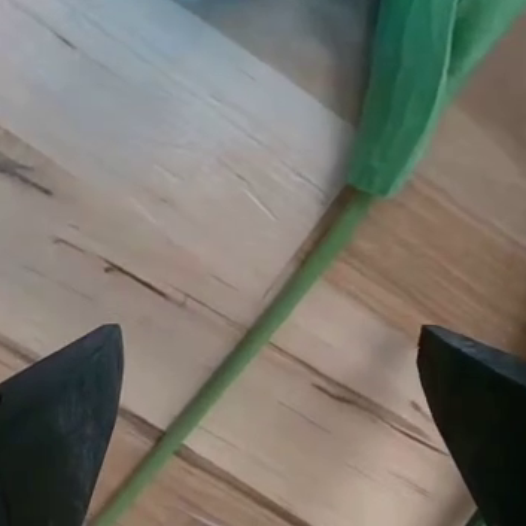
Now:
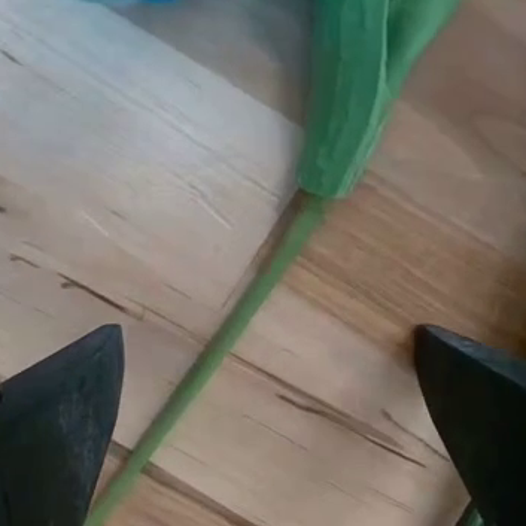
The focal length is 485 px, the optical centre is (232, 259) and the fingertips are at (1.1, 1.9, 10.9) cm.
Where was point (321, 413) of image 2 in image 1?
[354, 403]
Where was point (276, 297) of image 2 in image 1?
[317, 290]
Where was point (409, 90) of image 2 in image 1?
[461, 95]
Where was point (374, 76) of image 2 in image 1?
[435, 84]
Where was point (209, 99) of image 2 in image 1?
[264, 92]
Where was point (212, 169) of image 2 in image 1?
[262, 161]
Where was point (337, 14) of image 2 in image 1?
[403, 19]
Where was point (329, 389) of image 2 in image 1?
[363, 380]
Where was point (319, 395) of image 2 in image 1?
[353, 386]
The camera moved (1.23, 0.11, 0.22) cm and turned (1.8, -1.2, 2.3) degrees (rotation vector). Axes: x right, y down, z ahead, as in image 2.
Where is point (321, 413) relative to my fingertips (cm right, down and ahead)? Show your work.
Match in image 1: (354, 403)
Lens distortion: small
With the camera's turn undone = (354, 403) rotated by (-1.8, 1.2, -2.3) degrees = (372, 415)
Parallax in x = 372 - 321 = 51 px
Pixels from centre = 372 - 232 = 140 px
Depth = (focal length × move right - pixels from centre × move ahead) / parallax = (485 × 1.23 - 140 × 0.22) / 51 = (596.55 - 30.8) / 51 = 565.75 / 51 = 11.1 cm
Right of the camera = (x - centre x) × depth / focal length = (321 - 232) × 11.1 / 485 = 2.0 cm
Down from the camera = (y - centre y) × depth / focal length = (413 - 259) × 11.1 / 485 = 3.5 cm
From the fingertips = (right, down, depth) - fingertips = (2.0, 3.5, 11.1) - (1.1, 1.9, 10.9) = (0.9, 1.6, 0.2) cm
Between the fingers? maybe
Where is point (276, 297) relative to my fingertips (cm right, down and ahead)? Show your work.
Match in image 1: (317, 290)
Lens distortion: small
With the camera's turn undone = (317, 290) rotated by (-1.8, 1.2, -2.3) degrees = (329, 302)
Parallax in x = 329 - 276 = 53 px
Pixels from centre = 329 - 232 = 97 px
Depth = (focal length × move right - pixels from centre × move ahead) / parallax = (485 × 1.23 - 97 × 0.22) / 53 = (596.55 - 21.34) / 53 = 575.21 / 53 = 10.9 cm
Right of the camera = (x - centre x) × depth / focal length = (276 - 232) × 10.9 / 485 = 1.0 cm
Down from the camera = (y - centre y) × depth / focal length = (297 - 259) × 10.9 / 485 = 0.9 cm
From the fingertips = (right, down, depth) - fingertips = (1.0, 0.9, 10.9) - (1.1, 1.9, 10.9) = (-0.1, -1.0, 0.0) cm
Between the fingers? yes
